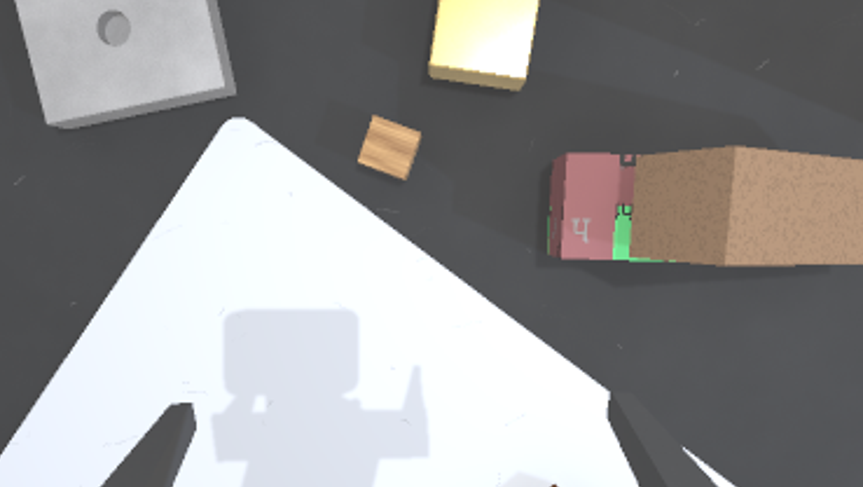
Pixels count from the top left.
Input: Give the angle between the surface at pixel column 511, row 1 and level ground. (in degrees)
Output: 0
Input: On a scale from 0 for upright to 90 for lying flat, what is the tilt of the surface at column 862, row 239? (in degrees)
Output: 62
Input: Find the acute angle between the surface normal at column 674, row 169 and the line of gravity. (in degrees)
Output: 62
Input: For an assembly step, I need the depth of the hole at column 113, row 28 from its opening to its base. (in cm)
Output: 0.8
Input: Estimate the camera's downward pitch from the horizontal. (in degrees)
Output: 88
